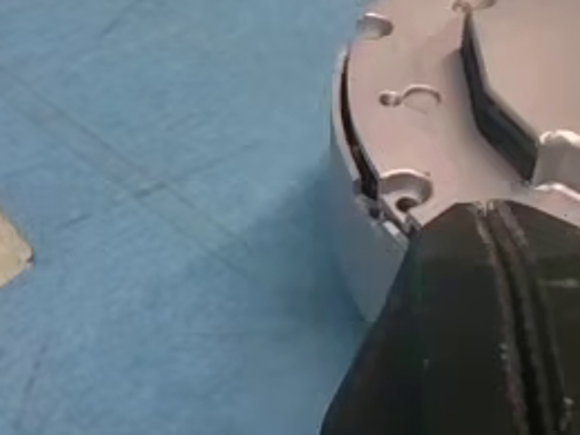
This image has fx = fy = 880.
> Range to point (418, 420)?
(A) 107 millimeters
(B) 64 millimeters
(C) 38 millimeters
B
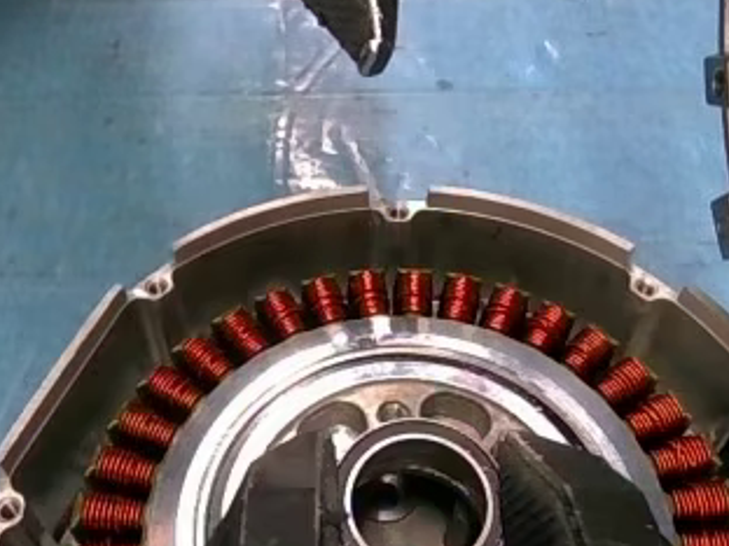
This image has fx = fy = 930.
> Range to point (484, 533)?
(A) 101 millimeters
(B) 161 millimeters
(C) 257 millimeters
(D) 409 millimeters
A
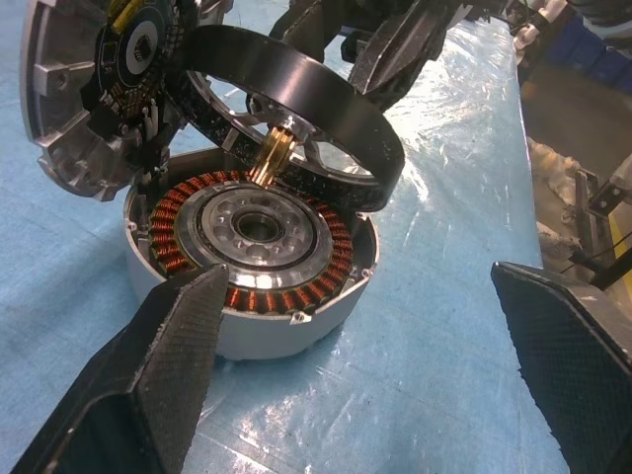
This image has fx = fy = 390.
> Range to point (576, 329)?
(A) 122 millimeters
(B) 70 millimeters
B
